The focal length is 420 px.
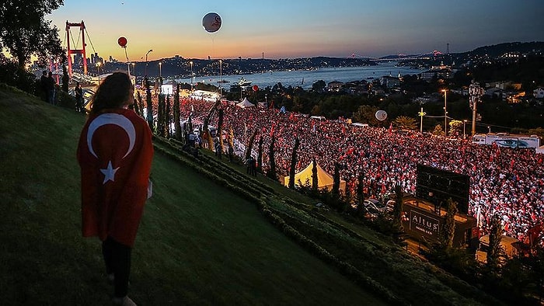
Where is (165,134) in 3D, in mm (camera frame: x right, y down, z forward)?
(-10030, -1714, 39344)

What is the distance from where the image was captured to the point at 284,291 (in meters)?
7.03

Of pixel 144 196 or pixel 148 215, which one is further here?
pixel 148 215

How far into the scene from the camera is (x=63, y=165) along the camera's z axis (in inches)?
319

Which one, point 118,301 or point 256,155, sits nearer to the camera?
point 118,301

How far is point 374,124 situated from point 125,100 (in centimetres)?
6979

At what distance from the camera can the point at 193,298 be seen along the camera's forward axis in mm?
5086

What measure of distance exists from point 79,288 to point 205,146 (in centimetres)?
3775

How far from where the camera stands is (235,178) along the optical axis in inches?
781

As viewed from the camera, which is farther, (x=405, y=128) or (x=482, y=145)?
(x=405, y=128)

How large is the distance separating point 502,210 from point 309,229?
13.9m

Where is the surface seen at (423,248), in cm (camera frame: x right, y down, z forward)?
(741, 470, 2055)

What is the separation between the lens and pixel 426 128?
225 ft

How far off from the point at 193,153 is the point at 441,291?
13912 millimetres

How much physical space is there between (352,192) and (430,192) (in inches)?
314

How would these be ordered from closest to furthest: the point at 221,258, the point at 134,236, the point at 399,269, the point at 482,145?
the point at 134,236 → the point at 221,258 → the point at 399,269 → the point at 482,145

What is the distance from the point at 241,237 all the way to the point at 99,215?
6.19 m

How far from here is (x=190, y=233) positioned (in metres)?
7.78

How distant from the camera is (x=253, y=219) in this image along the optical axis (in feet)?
40.7

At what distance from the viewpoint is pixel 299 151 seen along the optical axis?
38531 millimetres

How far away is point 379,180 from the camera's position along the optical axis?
30.3m

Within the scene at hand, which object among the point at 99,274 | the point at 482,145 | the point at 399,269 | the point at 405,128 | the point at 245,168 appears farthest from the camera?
the point at 405,128

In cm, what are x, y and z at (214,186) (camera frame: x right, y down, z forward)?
(-212, 125, 1555)
